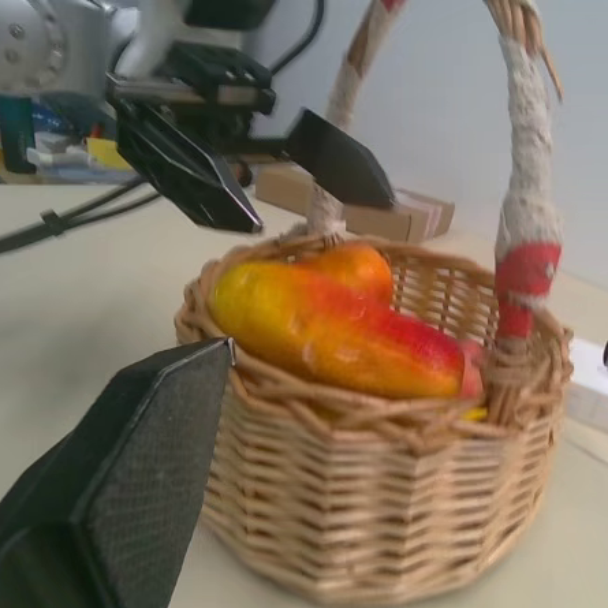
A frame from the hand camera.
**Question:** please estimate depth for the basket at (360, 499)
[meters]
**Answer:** 0.202 m

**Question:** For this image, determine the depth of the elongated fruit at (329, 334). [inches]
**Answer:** 8.2 in

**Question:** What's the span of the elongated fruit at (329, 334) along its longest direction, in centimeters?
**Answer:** 10.9 cm

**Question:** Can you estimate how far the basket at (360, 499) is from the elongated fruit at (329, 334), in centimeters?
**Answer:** 6.3 cm

